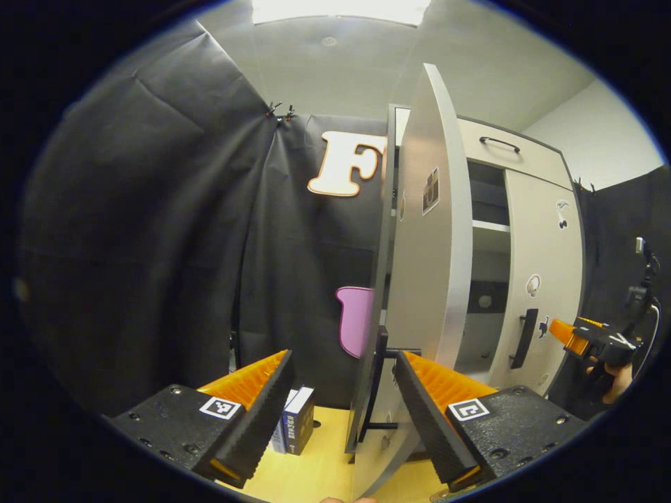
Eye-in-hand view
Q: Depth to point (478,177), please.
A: 44.6 centimetres.
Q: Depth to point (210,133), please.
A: 40.6 centimetres.
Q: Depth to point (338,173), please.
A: 68.4 centimetres.
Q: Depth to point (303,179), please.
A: 70.5 centimetres.
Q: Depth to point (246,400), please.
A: 7.3 centimetres.
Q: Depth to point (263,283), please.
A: 62.4 centimetres.
